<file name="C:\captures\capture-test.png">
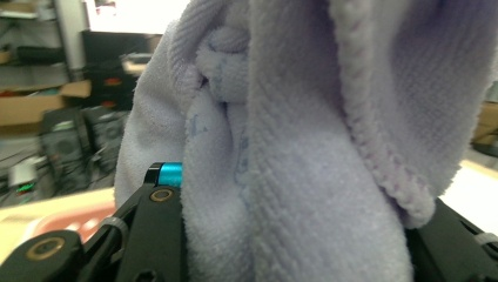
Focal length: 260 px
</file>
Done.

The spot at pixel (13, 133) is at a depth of 201.8 cm.
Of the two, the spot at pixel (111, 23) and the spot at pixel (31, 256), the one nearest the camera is the spot at pixel (31, 256).
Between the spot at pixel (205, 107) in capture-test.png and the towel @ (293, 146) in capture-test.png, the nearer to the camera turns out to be the towel @ (293, 146) in capture-test.png.
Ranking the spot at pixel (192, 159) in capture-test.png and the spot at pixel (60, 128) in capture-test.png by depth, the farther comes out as the spot at pixel (60, 128) in capture-test.png.
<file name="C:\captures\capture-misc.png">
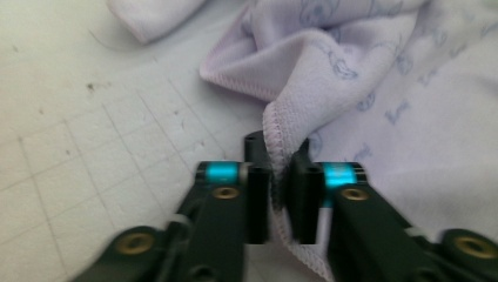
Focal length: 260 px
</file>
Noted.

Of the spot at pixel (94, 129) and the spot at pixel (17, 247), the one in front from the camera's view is the spot at pixel (17, 247).
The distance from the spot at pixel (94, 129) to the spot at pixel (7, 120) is 4.2 cm.
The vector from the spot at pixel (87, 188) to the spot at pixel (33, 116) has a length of 5.4 cm.
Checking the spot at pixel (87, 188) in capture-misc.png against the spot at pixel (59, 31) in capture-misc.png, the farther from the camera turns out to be the spot at pixel (59, 31) in capture-misc.png.
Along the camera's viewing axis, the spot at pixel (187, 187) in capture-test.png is 7.0 cm out.
